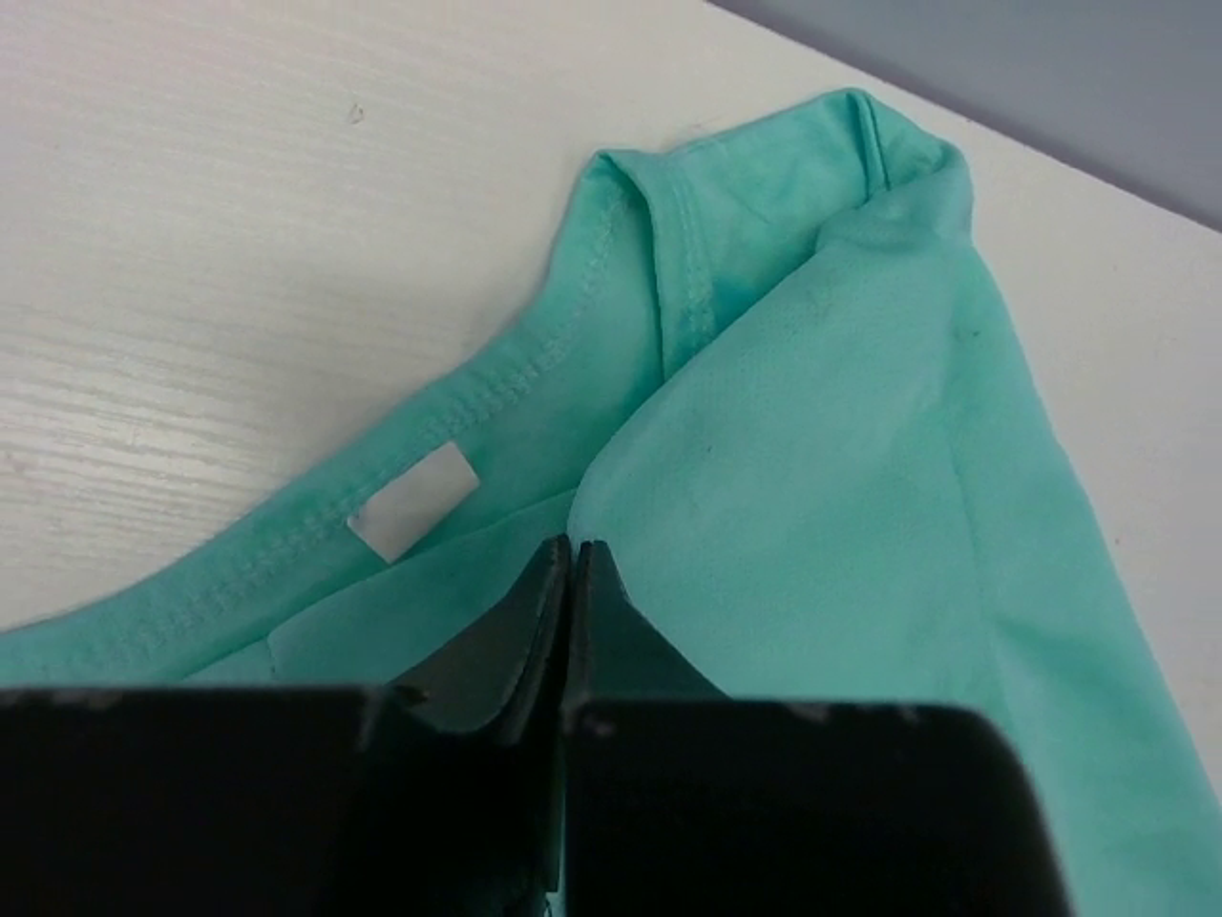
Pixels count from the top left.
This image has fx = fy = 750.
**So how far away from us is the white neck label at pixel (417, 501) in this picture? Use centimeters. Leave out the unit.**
16.1

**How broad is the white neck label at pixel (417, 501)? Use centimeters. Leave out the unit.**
1.3

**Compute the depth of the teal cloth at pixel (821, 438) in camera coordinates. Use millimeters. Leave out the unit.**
183

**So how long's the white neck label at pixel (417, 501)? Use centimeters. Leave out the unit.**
2.7

